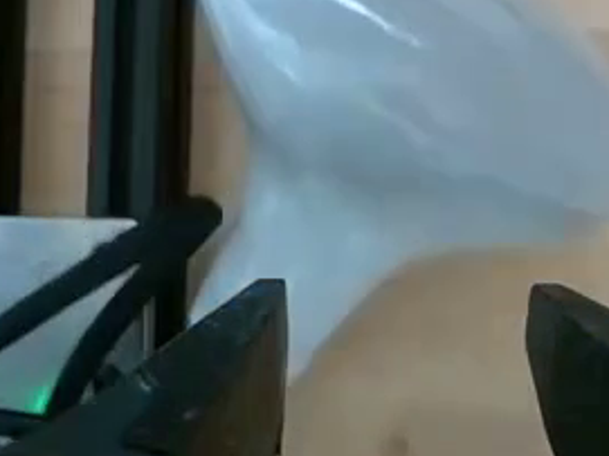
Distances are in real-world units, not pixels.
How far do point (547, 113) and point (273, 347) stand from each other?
0.334 feet

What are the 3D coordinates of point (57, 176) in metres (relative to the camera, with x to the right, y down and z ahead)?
(-0.067, -0.014, 0.197)

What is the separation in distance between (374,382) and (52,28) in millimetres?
127

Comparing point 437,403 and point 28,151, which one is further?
point 28,151

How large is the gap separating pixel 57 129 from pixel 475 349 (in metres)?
0.12

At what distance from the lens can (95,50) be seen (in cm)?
18.1

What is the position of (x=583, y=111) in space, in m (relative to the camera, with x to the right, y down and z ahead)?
(0.065, -0.027, 0.166)

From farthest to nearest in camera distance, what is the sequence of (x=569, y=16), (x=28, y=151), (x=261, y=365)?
(x=28, y=151), (x=569, y=16), (x=261, y=365)

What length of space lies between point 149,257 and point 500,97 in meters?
0.09

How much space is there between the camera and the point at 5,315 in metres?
0.17

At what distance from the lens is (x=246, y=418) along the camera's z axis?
0.274ft

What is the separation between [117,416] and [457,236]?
124 mm

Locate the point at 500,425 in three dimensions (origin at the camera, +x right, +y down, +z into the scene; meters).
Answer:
(0.047, 0.047, 0.175)

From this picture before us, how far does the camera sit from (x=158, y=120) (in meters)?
0.18

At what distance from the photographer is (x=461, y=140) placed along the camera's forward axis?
0.17 meters

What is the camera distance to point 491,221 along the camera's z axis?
173 mm

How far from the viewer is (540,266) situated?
0.17 m

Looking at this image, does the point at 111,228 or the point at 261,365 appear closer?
the point at 261,365

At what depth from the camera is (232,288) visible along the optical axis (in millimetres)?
183

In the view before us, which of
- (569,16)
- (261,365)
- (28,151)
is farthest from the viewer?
(28,151)

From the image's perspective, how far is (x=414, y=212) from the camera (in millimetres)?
176

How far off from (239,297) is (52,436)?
0.04 m
